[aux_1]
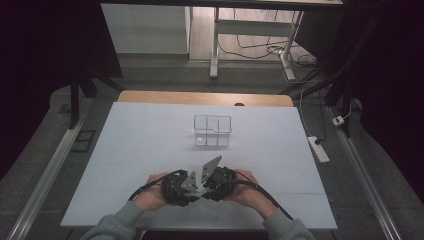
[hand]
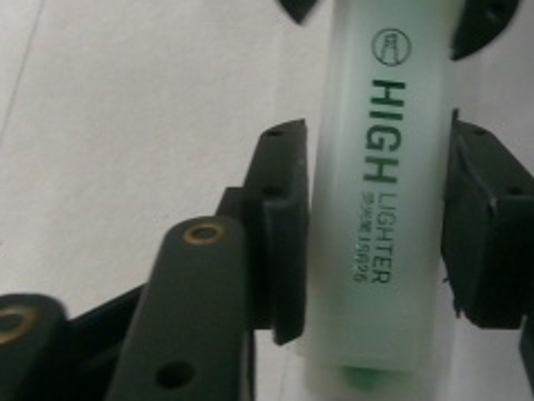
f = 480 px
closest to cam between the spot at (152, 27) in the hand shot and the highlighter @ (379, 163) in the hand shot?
The highlighter @ (379, 163) in the hand shot.
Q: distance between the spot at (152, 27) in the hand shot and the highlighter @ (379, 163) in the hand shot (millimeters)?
~90 millimetres.
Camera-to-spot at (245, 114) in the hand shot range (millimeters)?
~130 millimetres.
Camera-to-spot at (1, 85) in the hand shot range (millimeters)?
~151 millimetres.
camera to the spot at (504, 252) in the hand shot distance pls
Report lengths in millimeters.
~70 millimetres.
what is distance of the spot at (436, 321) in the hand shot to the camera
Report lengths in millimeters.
~110 millimetres.
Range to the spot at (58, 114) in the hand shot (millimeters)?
~144 millimetres.
